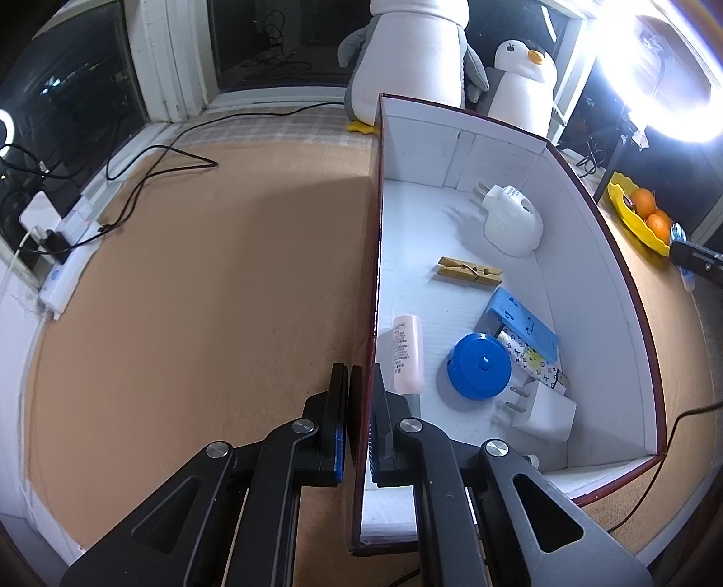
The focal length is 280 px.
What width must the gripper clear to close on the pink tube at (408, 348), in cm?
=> 2.0 cm
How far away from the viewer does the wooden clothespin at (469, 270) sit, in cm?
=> 22.3 cm
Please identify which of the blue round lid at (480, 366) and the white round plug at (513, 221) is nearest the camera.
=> the blue round lid
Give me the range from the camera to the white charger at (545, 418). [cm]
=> 15.1 cm
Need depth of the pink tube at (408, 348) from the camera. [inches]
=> 7.0 in
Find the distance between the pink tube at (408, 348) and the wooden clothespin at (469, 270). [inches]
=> 3.8 in
